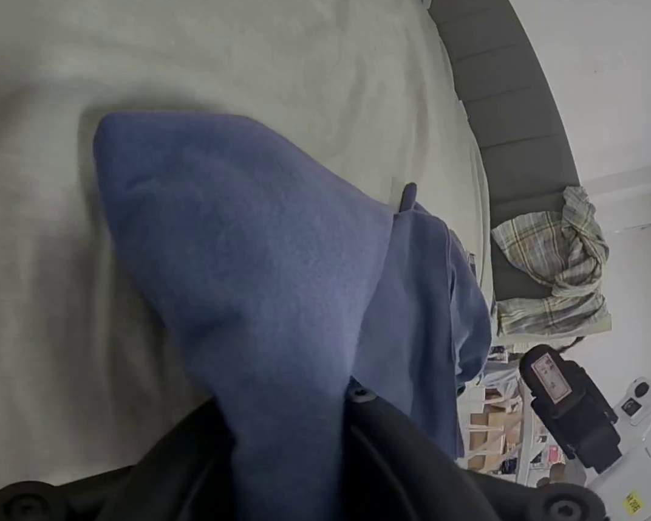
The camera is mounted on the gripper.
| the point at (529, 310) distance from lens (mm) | 759 |
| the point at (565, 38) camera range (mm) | 1189 |
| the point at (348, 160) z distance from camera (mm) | 218 |
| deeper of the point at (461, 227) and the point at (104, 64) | point at (461, 227) |
